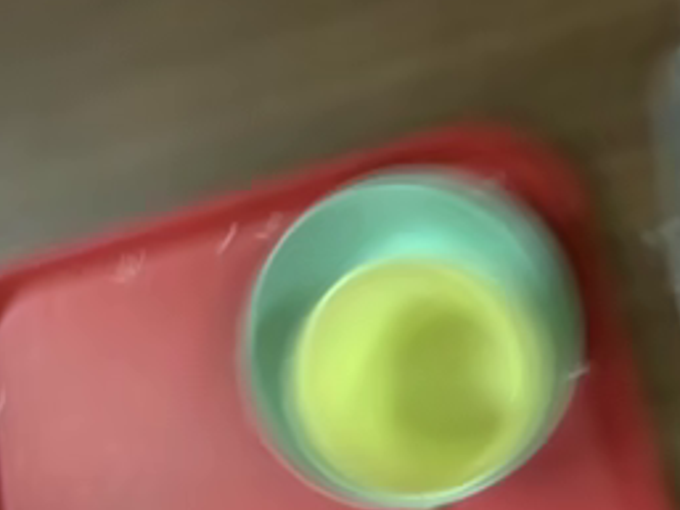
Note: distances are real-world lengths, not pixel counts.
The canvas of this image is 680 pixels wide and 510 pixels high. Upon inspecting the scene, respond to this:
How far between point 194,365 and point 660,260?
0.659ft

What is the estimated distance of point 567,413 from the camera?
33.4cm

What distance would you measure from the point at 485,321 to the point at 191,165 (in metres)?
0.176

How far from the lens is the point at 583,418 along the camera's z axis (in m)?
0.332

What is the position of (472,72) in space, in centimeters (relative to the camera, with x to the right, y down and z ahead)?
(5.7, -7.9, 37.0)

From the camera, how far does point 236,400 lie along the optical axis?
0.374m

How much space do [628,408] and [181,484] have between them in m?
0.190

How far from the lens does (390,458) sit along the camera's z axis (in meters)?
0.283

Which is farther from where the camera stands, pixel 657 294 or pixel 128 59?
pixel 128 59

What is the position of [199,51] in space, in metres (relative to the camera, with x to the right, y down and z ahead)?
(-0.067, -0.098, 0.411)

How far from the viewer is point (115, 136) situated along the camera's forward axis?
417 millimetres

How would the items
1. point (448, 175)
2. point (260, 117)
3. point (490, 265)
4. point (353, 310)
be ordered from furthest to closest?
point (260, 117) > point (448, 175) > point (490, 265) > point (353, 310)

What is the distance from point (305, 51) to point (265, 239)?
0.293 feet

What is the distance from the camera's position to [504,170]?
1.153 feet

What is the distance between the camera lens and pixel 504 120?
362mm

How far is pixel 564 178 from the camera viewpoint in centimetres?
34.8

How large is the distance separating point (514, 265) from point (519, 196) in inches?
2.09

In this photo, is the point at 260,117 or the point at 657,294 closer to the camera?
the point at 657,294

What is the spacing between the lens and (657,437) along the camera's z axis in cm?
32.5

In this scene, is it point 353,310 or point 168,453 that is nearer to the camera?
point 353,310

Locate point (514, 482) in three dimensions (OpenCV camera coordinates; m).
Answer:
(0.068, 0.088, 0.336)

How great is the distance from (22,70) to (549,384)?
311 millimetres

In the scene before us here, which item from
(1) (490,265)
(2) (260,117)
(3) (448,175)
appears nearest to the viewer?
(1) (490,265)
